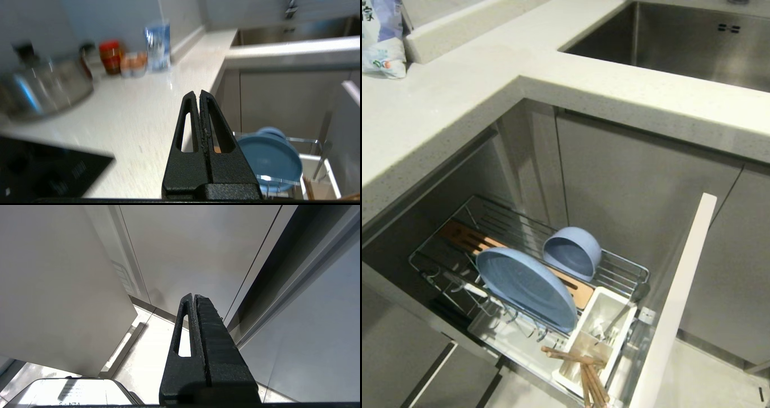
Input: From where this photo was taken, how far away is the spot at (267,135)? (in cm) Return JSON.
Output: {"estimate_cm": 50.5}
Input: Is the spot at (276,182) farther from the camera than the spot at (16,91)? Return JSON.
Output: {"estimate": true}
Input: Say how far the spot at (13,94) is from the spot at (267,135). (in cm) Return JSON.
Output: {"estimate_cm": 65.3}
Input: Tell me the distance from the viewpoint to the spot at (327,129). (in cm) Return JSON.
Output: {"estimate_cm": 64.6}
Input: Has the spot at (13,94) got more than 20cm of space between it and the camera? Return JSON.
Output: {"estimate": true}
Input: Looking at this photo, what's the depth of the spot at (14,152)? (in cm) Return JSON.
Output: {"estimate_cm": 35.5}
